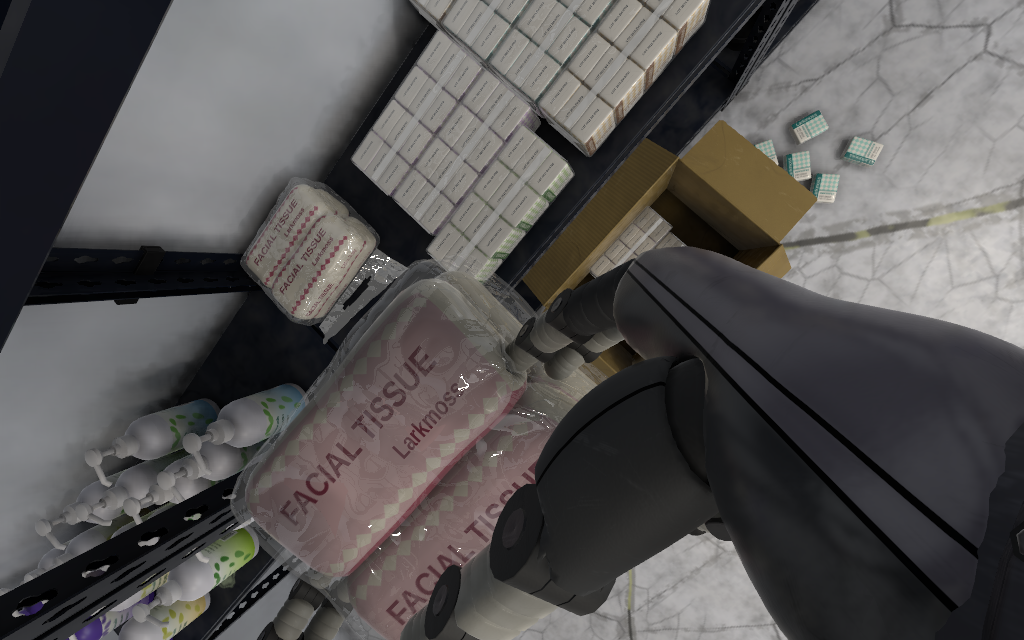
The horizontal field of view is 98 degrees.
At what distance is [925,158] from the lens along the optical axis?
1053 mm

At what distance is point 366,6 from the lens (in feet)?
1.923

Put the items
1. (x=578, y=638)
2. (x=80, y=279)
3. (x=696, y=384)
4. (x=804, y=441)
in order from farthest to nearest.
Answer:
1. (x=578, y=638)
2. (x=80, y=279)
3. (x=696, y=384)
4. (x=804, y=441)

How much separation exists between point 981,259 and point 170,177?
5.237 feet

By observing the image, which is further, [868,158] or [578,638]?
[578,638]

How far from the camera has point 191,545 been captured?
1.300 ft

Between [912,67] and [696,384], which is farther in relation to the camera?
[912,67]

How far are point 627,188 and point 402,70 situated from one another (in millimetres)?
486

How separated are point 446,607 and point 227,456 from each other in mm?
728

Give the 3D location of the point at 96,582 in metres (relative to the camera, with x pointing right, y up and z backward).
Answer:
(-0.277, -0.175, -0.298)

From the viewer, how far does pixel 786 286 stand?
0.079m

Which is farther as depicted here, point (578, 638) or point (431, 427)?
point (578, 638)

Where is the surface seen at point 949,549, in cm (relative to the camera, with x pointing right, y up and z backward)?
(3.7, -2.0, -3.8)

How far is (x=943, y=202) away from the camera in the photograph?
1053 millimetres

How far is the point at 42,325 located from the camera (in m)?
0.564

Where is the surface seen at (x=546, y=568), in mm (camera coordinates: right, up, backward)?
(7, -49, -88)

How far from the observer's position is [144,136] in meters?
0.493

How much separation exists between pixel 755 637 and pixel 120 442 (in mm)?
1599

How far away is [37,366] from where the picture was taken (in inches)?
23.72

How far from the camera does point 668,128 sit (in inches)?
43.80

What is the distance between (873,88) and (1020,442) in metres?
1.422

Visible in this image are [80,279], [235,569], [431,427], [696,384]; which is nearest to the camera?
[696,384]

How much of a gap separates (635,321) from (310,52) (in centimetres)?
64.8
